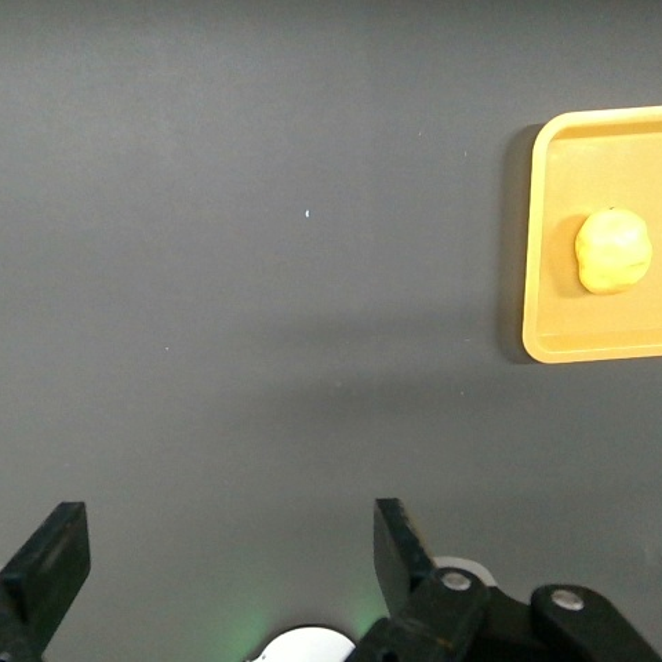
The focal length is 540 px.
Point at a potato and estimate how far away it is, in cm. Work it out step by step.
Location: (611, 250)
Edge pixels: (608, 208), (618, 292)
Size in pixels = √((618 - 608)² + (292 - 208)²) = 85 px
Real size ≈ 9.0 cm
Depth = focal length · real size / size in pixels = 540 · 9.0 / 85 = 57.2 cm
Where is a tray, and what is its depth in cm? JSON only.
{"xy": [550, 276], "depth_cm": 59.8}
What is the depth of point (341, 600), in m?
0.717
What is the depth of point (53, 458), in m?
0.657
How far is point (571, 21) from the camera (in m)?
0.531
